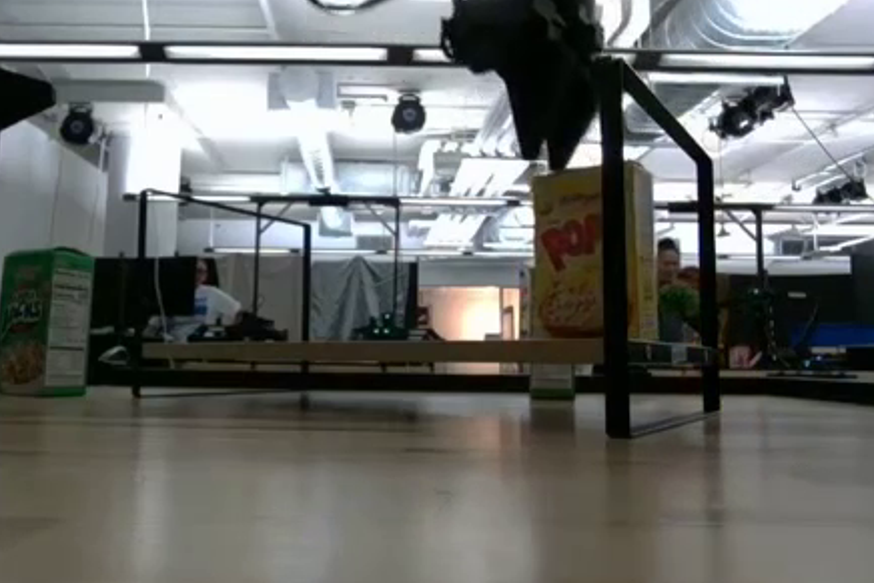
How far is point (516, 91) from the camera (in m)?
0.461
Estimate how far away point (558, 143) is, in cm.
49.9
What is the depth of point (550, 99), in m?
0.446
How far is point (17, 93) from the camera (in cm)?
38.4
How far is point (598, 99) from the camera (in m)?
0.494
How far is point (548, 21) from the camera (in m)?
0.407
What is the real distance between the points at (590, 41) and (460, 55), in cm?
9.7
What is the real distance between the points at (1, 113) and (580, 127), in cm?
39.1
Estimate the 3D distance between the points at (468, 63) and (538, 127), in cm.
10.8
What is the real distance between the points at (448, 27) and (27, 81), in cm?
29.1
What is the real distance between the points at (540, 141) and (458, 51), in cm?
10.8
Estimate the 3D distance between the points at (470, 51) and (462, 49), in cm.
1.0
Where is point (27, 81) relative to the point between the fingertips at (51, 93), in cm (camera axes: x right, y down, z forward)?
-1.1, -0.5, -0.7
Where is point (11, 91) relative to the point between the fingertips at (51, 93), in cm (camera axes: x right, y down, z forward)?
-1.8, 0.2, -1.1
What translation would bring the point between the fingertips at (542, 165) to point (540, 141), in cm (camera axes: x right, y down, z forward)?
-0.8, -1.2, -2.7
